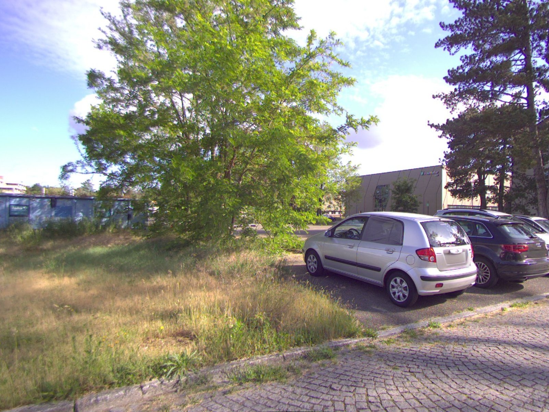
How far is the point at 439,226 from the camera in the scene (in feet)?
20.8

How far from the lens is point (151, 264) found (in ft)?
25.8

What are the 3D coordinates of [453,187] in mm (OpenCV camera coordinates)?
(25476, -2446, 46308)

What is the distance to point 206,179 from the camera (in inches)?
393

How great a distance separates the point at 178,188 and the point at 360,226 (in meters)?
4.06

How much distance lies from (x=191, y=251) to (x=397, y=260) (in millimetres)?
5255

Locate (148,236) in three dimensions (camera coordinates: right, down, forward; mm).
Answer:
(-4239, 978, 11748)

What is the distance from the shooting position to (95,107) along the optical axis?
307 inches

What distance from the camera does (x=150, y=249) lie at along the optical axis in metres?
9.29

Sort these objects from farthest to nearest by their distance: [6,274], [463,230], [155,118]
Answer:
[155,118] → [6,274] → [463,230]

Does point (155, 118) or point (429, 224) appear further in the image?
point (155, 118)

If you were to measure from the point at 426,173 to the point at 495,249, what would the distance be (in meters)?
60.2

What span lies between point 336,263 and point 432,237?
76.4 inches

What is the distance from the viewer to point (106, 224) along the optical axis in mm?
15347

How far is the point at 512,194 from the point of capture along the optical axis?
40.1 m

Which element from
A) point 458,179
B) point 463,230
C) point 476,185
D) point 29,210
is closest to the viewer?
point 463,230

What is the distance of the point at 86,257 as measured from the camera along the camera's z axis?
8.55m

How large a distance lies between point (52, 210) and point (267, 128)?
1240 cm

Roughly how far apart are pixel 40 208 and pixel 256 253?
11726 millimetres

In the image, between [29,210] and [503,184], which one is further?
[503,184]

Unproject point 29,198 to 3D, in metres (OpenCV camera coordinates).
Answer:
(-10.25, -0.29, 15.01)

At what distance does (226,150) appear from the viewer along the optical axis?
416 inches

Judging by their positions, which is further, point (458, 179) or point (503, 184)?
point (458, 179)
